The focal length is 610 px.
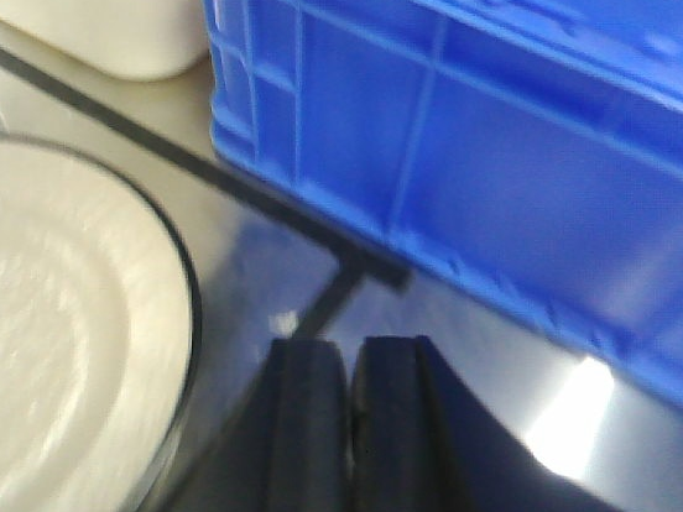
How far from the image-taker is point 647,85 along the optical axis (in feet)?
0.709

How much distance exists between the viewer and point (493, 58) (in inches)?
9.60

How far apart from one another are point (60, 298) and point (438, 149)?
0.192m

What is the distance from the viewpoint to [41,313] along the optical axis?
0.286m

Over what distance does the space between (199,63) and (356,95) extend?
7.56 inches

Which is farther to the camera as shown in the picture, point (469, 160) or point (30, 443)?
point (469, 160)

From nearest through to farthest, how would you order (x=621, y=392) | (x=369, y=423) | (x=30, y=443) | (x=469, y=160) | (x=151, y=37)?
(x=369, y=423) → (x=30, y=443) → (x=469, y=160) → (x=621, y=392) → (x=151, y=37)

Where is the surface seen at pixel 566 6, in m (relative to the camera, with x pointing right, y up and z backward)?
(0.081, 0.090, -0.216)

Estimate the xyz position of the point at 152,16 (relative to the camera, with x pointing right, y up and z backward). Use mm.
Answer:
(-118, 151, -379)

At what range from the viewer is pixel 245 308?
0.341m

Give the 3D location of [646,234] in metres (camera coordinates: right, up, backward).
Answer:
(0.134, 0.010, -0.269)

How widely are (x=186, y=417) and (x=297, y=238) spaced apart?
0.120 m

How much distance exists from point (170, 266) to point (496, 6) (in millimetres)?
170

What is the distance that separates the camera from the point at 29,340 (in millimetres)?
280

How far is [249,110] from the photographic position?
35.4cm

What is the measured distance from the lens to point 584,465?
30.6 cm

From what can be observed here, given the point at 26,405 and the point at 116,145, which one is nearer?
the point at 26,405

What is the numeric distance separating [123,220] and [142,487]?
0.120 meters

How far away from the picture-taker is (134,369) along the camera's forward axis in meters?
0.253

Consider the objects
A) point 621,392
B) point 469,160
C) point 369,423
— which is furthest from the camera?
point 621,392

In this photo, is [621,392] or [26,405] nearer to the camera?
[26,405]

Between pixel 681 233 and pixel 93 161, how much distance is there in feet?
0.885

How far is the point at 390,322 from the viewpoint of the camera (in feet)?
1.122
